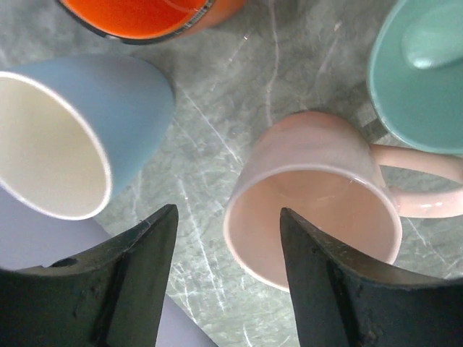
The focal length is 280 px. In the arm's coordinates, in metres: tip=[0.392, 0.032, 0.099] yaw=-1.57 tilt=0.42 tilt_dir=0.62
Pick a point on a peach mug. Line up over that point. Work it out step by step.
Peach mug: pixel (312, 165)
Going straight down, the gripper lands at: (233, 211)
Error right in the picture ≈ 0.037 m
Error up in the picture ≈ 0.032 m
Picture right, in the arm's axes = (cos(yaw), sin(yaw)) = (cos(-1.57), sin(-1.57)) = (0.001, -1.000)
Picture up, in the arm's axes = (-sin(yaw), cos(yaw)) = (1.000, 0.001)
Move = error right · picture right + error up · picture up = 0.037 · (0.001, -1.000) + 0.032 · (1.000, 0.001) = (0.032, -0.037) m
Goal = tip + move = (0.392, 0.032) + (0.032, -0.037) = (0.424, -0.005) m
Distance to move = √(0.032² + (-0.037)²) = 0.049 m
Lined up to begin with (within 0.02 m)? 0.049 ≥ 0.02, so no
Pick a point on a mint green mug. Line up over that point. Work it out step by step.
Mint green mug: pixel (415, 69)
Going straight down, the gripper lands at: (233, 211)
Error right in the picture ≈ 0.091 m
Error up in the picture ≈ 0.061 m
Picture right, in the arm's axes = (cos(yaw), sin(yaw)) = (cos(-1.57), sin(-1.57)) = (0.001, -1.000)
Picture up, in the arm's axes = (-sin(yaw), cos(yaw)) = (1.000, 0.001)
Move = error right · picture right + error up · picture up = 0.091 · (0.001, -1.000) + 0.061 · (1.000, 0.001) = (0.061, -0.091) m
Goal = tip + move = (0.392, 0.032) + (0.061, -0.091) = (0.453, -0.059) m
Distance to move = √(0.061² + (-0.091)²) = 0.110 m
Lined up to begin with (within 0.02 m)? 0.110 ≥ 0.02, so no
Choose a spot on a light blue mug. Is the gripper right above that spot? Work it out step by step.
Light blue mug: pixel (85, 118)
Going straight down, the gripper lands at: (233, 211)
Error right in the picture ≈ -0.061 m
Error up in the picture ≈ 0.051 m
Picture right, in the arm's axes = (cos(yaw), sin(yaw)) = (cos(-1.57), sin(-1.57)) = (0.001, -1.000)
Picture up, in the arm's axes = (-sin(yaw), cos(yaw)) = (1.000, 0.001)
Move = error right · picture right + error up · picture up = -0.061 · (0.001, -1.000) + 0.051 · (1.000, 0.001) = (0.051, 0.061) m
Goal = tip + move = (0.392, 0.032) + (0.051, 0.061) = (0.443, 0.093) m
Distance to move = √(0.051² + 0.061²) = 0.080 m
Lined up (within 0.02 m)? 0.080 ≥ 0.02, so no
